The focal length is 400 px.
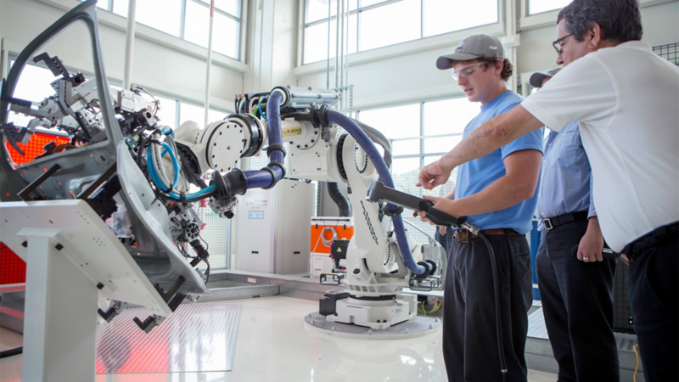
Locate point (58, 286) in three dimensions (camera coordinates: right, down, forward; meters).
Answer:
(-1.20, 0.41, 1.72)

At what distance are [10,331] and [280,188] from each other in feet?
15.5

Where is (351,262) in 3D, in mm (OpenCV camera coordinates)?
(132, 766, 4316)

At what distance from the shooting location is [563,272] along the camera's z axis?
2037mm

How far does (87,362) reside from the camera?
5.98 feet

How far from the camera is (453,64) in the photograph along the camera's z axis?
1881mm

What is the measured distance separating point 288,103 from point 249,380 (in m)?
2.13

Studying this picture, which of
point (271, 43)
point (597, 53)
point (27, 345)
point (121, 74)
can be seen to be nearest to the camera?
point (597, 53)

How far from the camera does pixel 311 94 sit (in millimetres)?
3566

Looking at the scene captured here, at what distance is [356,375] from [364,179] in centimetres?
179

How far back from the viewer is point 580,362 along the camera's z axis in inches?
73.7

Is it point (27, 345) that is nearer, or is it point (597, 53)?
point (597, 53)

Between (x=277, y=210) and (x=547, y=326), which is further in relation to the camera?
(x=277, y=210)

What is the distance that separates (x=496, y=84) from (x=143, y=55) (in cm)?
800

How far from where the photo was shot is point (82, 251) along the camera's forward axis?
69.5 inches

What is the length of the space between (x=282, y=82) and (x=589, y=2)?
8.91 metres

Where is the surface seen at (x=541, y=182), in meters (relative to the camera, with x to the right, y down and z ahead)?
(1.21, -0.05, 2.43)

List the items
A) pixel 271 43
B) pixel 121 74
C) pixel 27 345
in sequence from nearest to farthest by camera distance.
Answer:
pixel 27 345 → pixel 121 74 → pixel 271 43

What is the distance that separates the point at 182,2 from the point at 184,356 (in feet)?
26.3

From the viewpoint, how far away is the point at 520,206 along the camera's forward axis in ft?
5.52

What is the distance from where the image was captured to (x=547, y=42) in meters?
7.37

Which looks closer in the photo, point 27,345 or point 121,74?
point 27,345

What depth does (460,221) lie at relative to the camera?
164cm
